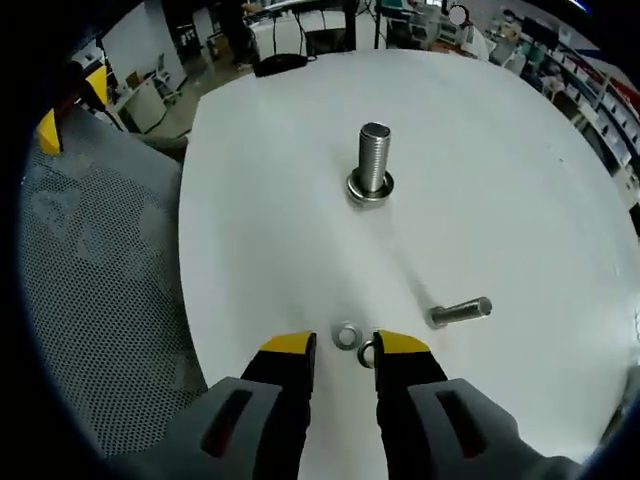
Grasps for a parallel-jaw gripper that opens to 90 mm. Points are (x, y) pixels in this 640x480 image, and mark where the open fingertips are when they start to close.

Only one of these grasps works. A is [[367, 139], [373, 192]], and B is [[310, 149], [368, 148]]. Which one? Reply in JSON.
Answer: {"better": "A", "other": "finger_hits_object"}

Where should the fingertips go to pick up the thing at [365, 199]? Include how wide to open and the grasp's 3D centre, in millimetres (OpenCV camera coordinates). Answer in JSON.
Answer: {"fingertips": [[342, 162], [400, 168]], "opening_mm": 41, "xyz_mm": [26, -53, 139]}

